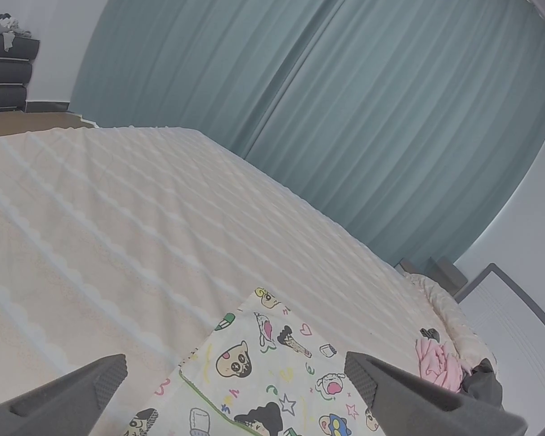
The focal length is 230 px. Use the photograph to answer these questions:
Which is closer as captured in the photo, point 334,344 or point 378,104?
point 334,344

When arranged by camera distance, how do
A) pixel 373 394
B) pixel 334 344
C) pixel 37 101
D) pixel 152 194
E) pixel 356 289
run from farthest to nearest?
pixel 37 101
pixel 356 289
pixel 152 194
pixel 334 344
pixel 373 394

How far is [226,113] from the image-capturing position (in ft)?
4.575

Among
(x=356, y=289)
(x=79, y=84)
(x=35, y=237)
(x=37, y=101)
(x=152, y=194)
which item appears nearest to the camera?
(x=35, y=237)

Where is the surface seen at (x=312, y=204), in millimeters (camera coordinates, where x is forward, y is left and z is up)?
(1520, -257, 90)

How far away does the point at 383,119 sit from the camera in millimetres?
1318

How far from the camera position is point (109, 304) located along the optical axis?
0.655ft

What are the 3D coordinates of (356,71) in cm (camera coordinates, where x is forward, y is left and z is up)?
(124.9, -51.4, 86.1)

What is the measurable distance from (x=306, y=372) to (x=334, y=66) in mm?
1503

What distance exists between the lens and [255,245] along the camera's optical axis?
498mm

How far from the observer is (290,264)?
1.721 ft

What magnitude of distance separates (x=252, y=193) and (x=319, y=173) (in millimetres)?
777

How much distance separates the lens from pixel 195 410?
0.163 m

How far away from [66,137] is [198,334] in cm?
53.8

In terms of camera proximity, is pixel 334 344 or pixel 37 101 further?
pixel 37 101

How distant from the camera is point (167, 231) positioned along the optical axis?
36.0 centimetres

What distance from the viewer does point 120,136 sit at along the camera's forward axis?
577 millimetres

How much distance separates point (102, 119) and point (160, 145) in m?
1.336

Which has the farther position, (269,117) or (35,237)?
(269,117)

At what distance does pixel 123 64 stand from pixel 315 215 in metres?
1.696

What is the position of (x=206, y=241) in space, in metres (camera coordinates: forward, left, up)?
(0.402, 0.117, -0.041)

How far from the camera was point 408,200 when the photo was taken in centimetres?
144.1

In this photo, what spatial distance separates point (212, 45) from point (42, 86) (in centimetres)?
134.0
